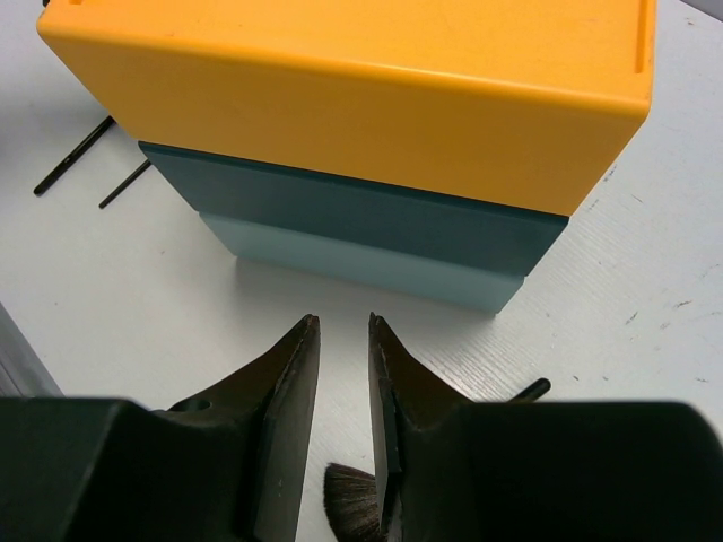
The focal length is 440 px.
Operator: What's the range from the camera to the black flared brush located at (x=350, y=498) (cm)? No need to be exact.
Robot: The black flared brush located at (x=350, y=498) sits about 31 cm away.
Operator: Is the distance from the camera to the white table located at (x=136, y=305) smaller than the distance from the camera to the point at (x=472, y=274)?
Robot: no
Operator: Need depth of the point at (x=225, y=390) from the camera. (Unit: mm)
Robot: Depth: 84 mm.
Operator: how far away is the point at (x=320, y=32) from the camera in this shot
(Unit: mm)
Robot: Looks like 162 mm.
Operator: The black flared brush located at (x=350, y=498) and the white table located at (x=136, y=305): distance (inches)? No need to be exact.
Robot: Around 9 in, point to point.
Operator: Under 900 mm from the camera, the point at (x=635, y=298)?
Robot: yes
